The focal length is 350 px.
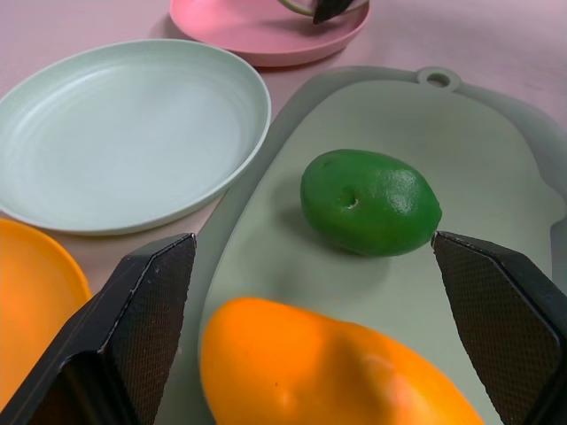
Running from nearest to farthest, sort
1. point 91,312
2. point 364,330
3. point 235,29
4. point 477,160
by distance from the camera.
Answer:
point 91,312 → point 364,330 → point 477,160 → point 235,29

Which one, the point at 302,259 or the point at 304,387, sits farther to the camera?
the point at 302,259

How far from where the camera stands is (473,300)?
0.082 m

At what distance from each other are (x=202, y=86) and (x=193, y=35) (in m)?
0.072

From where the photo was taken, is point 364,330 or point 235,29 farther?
point 235,29

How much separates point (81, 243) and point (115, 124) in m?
0.106

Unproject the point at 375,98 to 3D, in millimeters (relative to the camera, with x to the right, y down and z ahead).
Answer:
(70, -89, 264)

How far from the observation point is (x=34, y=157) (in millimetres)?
231

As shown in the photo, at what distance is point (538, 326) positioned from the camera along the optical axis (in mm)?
61

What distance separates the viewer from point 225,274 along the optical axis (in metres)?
0.178

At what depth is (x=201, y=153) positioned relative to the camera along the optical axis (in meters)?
0.235

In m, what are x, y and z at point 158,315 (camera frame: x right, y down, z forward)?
(-0.027, 0.021, 0.075)

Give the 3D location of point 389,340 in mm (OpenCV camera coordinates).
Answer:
(34, 39, 110)

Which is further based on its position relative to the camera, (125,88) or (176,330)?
(125,88)

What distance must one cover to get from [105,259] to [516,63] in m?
0.360

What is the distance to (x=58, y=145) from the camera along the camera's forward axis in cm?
24.5

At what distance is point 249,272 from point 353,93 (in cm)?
16.7

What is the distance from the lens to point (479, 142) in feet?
0.772

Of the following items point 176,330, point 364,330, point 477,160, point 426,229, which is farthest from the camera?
point 477,160

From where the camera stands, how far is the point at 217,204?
0.683 feet

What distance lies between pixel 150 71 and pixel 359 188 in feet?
0.750

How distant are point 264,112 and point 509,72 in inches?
8.81

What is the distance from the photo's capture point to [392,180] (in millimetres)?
152
